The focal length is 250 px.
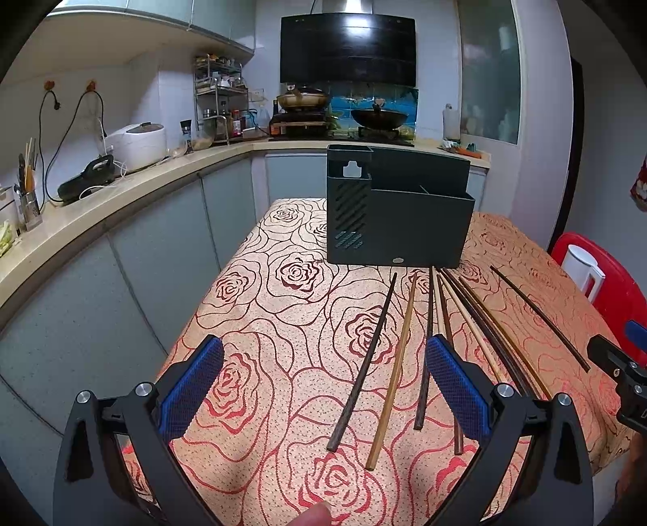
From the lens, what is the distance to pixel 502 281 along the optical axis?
323 mm

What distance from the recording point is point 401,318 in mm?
270

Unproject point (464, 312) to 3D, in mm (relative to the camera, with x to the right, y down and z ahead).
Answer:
(173, 53, 268)

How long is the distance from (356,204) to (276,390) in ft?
0.777

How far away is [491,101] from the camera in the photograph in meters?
0.824

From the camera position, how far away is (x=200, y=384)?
83 mm

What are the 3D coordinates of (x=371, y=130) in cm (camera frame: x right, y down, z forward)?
(27.3, -78.3, 124.1)

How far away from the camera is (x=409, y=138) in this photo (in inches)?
56.54

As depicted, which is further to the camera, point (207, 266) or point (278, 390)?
point (207, 266)

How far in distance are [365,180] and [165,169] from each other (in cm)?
67.2

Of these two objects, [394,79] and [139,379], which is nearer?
[139,379]

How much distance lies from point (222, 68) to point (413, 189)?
1.493 m

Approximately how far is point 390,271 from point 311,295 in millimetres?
123

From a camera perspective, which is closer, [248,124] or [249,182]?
[249,182]

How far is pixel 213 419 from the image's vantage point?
0.166 m

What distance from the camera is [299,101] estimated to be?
1104 millimetres

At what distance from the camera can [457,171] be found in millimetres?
309
